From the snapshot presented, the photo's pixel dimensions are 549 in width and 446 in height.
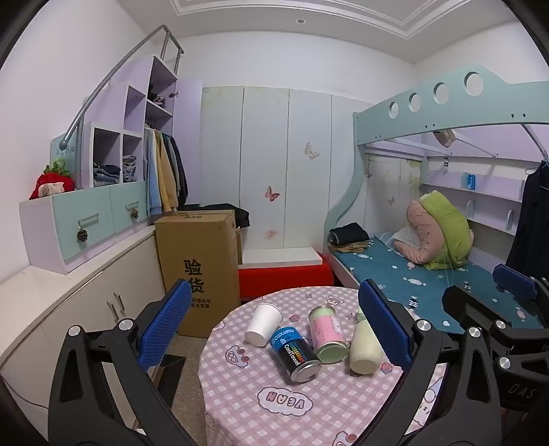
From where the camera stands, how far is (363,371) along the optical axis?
298 mm

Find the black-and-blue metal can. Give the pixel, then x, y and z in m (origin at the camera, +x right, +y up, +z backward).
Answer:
(296, 355), at (0.038, -0.238, -0.316)

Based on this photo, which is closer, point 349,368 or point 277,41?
point 349,368

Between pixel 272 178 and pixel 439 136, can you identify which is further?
pixel 272 178

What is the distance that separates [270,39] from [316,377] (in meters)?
2.370

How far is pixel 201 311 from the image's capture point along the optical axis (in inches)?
46.69

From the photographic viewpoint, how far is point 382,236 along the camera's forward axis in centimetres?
188.6

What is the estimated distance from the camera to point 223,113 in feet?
5.252

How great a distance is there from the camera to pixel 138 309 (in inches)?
31.94

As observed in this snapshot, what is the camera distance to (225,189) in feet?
5.730

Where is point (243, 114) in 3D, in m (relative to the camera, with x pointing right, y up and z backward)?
(-0.272, 0.909, -1.622)

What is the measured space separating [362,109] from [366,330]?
1992 mm

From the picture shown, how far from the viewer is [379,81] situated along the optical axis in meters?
1.671

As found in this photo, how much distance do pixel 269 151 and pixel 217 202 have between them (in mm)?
627

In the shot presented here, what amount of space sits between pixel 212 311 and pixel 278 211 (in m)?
1.010

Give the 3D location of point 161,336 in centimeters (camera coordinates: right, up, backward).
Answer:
(-5.0, -5.1, -7.3)

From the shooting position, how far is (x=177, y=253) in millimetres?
1090

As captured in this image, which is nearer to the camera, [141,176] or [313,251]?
[141,176]
